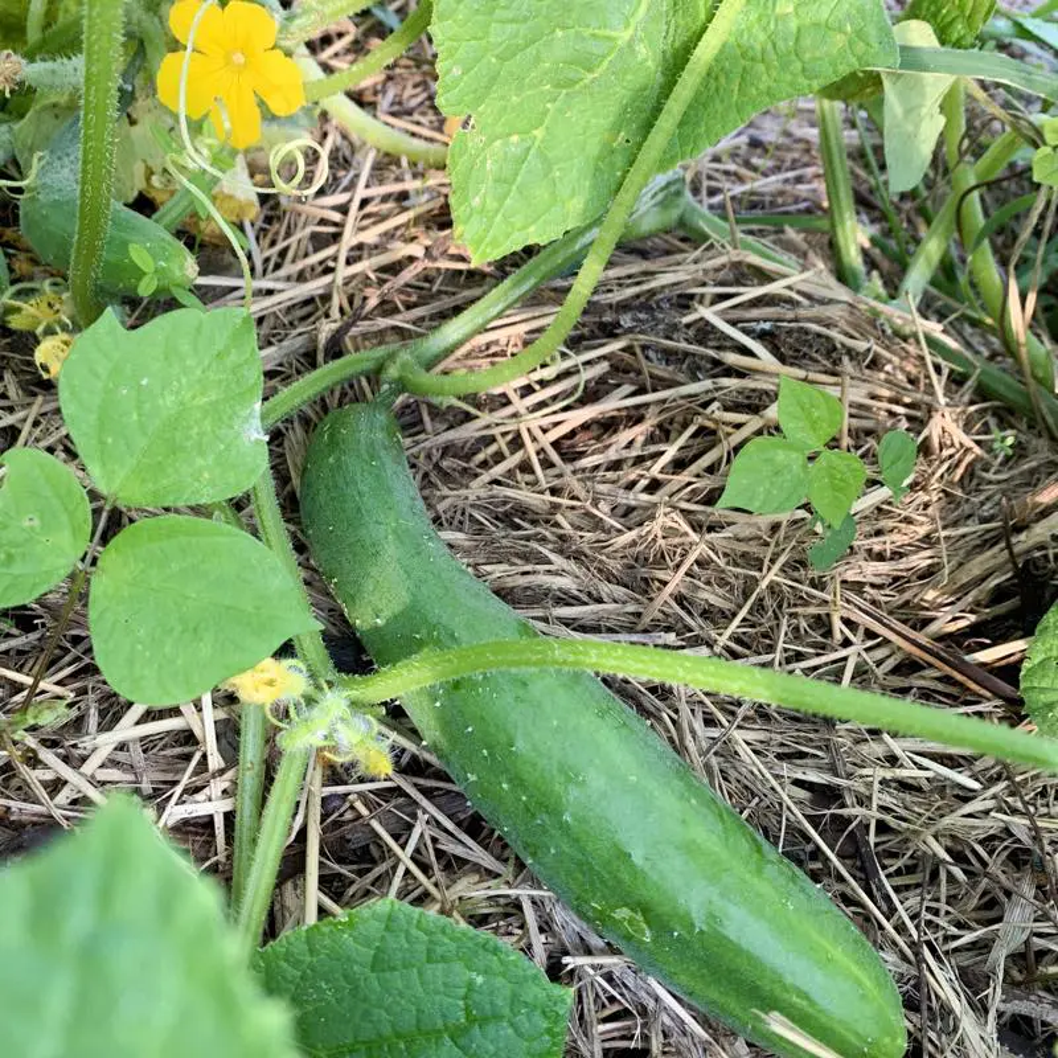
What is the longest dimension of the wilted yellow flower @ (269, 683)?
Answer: 2.5 centimetres.
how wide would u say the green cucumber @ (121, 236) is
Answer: 3.0 centimetres.
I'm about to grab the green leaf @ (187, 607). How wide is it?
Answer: 5.6 centimetres.
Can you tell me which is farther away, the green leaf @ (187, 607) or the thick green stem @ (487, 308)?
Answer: The thick green stem.
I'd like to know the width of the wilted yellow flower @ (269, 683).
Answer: 1.4 centimetres.
